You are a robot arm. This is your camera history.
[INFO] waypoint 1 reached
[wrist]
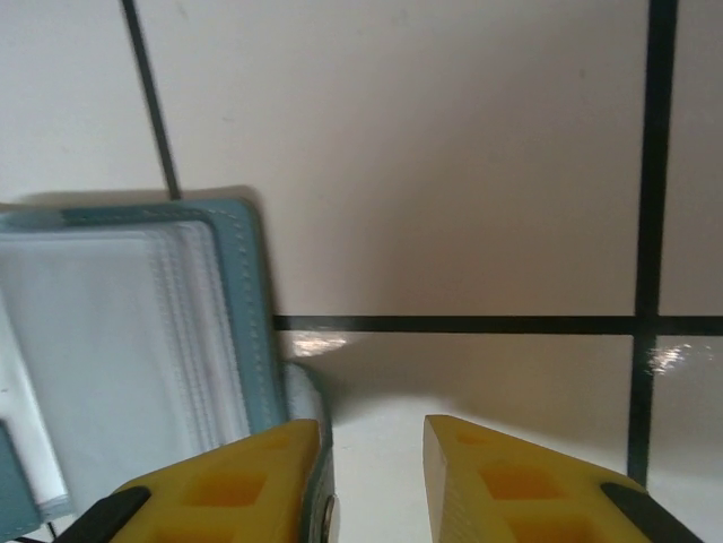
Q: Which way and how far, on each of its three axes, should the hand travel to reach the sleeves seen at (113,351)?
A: left 2.6 inches / up 0.1 inches / forward 1.0 inches
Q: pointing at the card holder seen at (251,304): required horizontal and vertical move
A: left 1.1 inches / up 0.8 inches
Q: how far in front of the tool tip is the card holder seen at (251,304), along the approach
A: 0.9 inches
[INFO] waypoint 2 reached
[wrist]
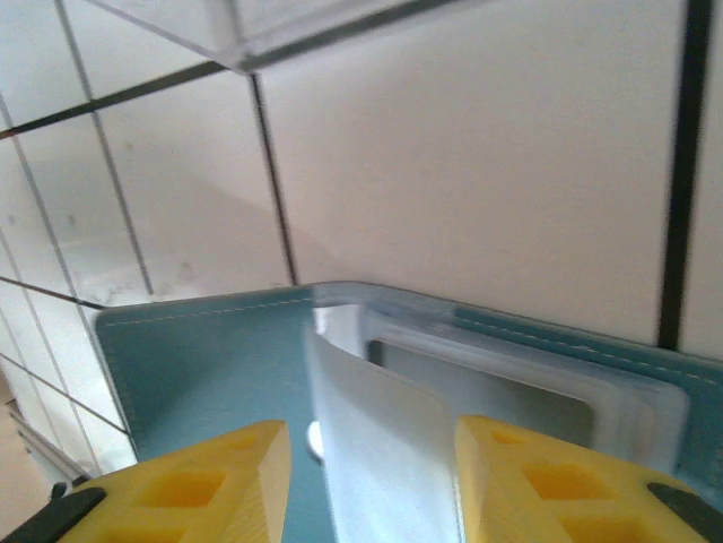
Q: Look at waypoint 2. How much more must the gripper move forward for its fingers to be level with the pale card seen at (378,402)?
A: 0.5 inches
